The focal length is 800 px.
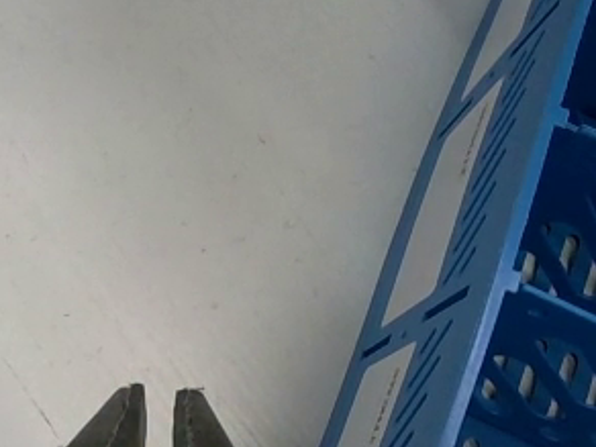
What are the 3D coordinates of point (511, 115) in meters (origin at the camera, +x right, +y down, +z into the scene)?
(0.066, -0.033, 0.267)

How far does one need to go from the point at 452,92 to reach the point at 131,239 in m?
0.16

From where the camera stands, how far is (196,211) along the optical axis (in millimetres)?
337

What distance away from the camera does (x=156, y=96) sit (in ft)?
1.15

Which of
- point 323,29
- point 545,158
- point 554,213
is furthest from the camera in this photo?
point 323,29

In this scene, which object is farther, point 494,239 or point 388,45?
point 388,45

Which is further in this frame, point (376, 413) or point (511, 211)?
point (376, 413)

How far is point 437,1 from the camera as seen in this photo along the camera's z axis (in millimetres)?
402

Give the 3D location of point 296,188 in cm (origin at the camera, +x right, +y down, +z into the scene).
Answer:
(-0.1, -1.4, 35.1)

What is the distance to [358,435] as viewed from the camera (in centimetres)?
26.5

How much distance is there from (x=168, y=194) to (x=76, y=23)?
9.0 cm

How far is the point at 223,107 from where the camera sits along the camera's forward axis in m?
0.36

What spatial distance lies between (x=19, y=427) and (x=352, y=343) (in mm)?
138

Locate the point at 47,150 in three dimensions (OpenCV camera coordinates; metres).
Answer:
(-0.105, -0.031, 0.332)

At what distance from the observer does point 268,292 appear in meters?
0.33

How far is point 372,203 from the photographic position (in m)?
0.36

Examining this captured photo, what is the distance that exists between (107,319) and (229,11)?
0.15 meters

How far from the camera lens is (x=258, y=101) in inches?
14.24

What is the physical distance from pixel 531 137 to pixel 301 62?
16.0 centimetres

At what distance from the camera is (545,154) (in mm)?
232

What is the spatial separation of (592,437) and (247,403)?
0.13 metres

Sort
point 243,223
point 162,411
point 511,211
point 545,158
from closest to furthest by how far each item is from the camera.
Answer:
1. point 511,211
2. point 545,158
3. point 162,411
4. point 243,223

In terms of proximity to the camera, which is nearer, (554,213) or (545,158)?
(545,158)
